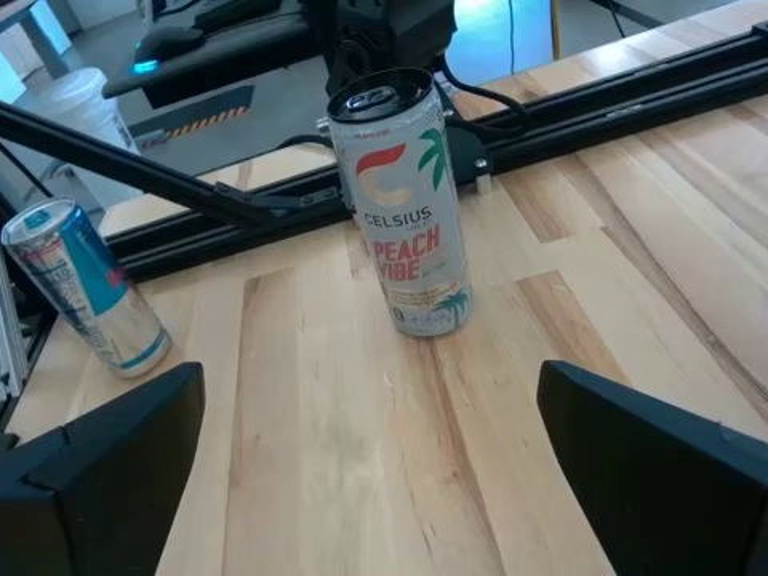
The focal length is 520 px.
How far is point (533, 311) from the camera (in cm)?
32.9
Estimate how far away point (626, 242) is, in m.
0.35
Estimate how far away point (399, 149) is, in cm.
24.7
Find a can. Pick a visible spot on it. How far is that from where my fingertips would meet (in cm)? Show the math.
Where the fingertips would meet: pixel (378, 379), depth ≈ 10.9 cm
Can: pixel (53, 242), depth ≈ 32.2 cm
Ahead = object depth − fingertip depth = 32.2 − 10.9 = 21.3 cm
Right of the fingertips ≈ -18.1 cm
Down from the fingertips ≈ -4.9 cm
Straight-line distance = √(ahead² + right² + down²) = √(21.3² + (-18.1)² + (-4.9)²) = 28.4 cm
